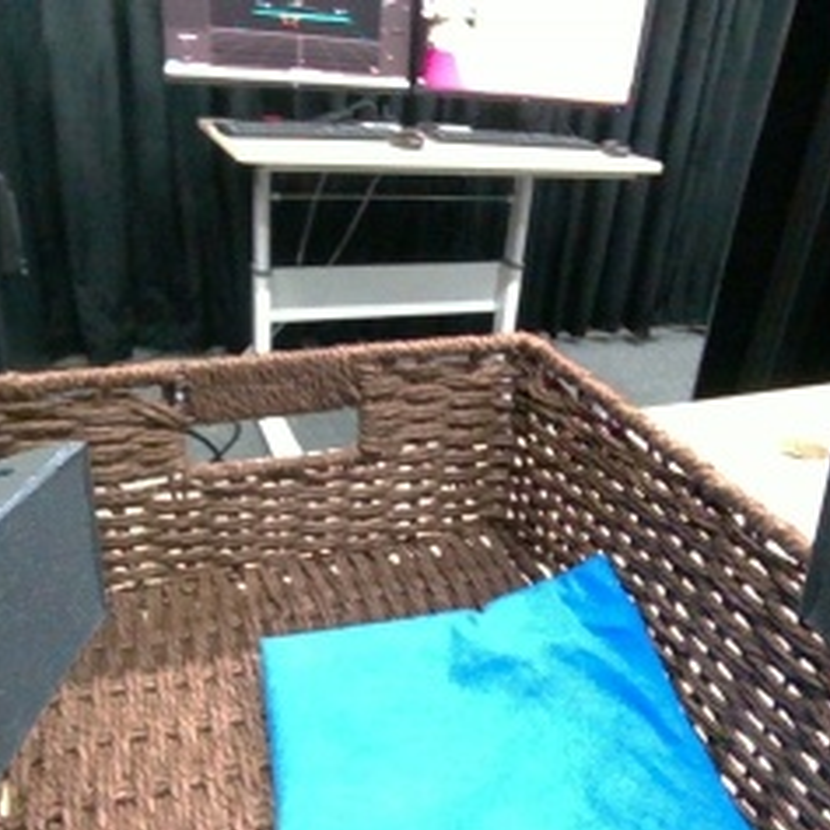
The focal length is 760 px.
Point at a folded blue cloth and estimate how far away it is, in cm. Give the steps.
Pixel: (495, 726)
Opposite edges: (267, 698), (677, 698)
Size in pixels = 677 - 267 = 410 px
True size ≈ 15.6 cm
Depth = focal length × true size / size in pixels = 760 × 15.6 / 410 = 28.9 cm
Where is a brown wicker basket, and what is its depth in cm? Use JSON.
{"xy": [691, 509], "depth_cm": 27.8}
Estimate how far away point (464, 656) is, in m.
0.307
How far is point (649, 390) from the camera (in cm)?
246.5
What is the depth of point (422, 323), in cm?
267.6
